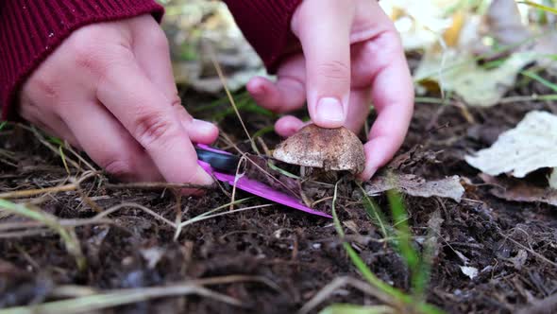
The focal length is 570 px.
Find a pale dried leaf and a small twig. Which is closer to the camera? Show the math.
Pale dried leaf: at (472, 76), depth ≈ 46.0 cm
Small twig: at (155, 185), depth ≈ 25.2 cm
Depths: 25.2 < 46.0
Answer: small twig
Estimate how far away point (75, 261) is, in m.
0.22
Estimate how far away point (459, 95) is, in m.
0.44
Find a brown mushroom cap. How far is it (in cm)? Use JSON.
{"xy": [323, 149], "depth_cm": 27.6}
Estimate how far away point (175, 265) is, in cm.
21.3
